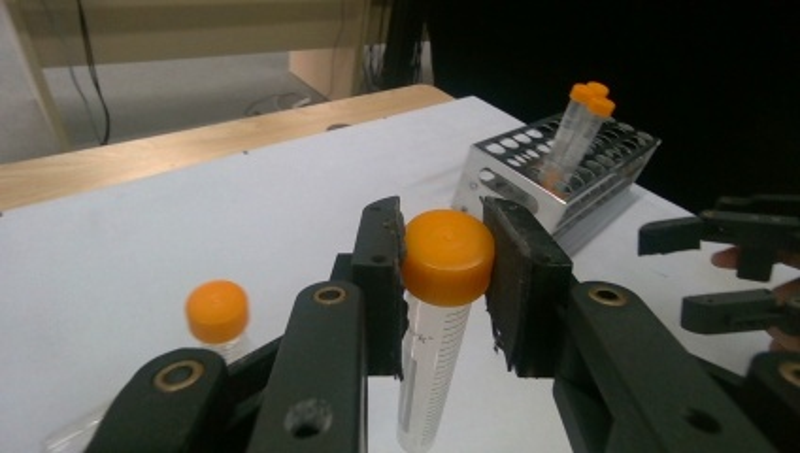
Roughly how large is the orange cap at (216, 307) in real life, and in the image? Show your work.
Actual size: about 2.2 cm
Edges: (216, 280), (216, 342)
Size in the image = 342 - 280 = 62 px
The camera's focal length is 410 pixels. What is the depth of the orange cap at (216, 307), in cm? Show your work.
Distance from the camera = focal length * actual size / size in the image = 410 * 2.2 / 62 = 14.5 cm
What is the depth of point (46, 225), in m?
0.308
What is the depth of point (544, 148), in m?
0.400
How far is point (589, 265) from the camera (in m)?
0.391
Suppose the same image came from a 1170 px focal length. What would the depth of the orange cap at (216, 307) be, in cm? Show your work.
Distance from the camera = focal length * actual size / size in the image = 1170 * 2.2 / 62 = 41.5 cm
